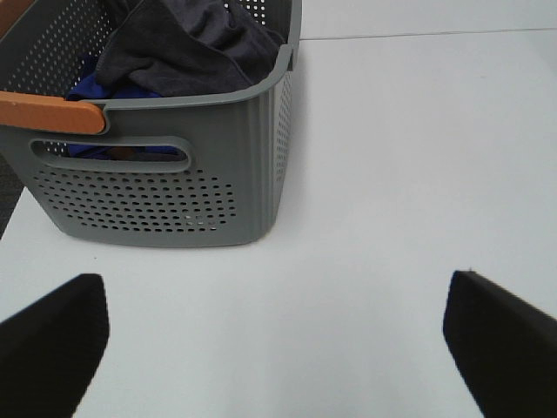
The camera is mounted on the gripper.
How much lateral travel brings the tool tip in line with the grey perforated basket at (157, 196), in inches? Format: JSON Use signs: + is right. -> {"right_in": -3.8}
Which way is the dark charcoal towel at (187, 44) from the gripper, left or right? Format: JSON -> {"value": "left"}
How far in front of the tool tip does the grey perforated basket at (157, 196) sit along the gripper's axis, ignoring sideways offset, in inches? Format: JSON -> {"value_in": 9.4}
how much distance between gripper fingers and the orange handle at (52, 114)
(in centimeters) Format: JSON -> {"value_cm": 24.0}
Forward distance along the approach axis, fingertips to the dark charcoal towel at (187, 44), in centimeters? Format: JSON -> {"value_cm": 39.4}
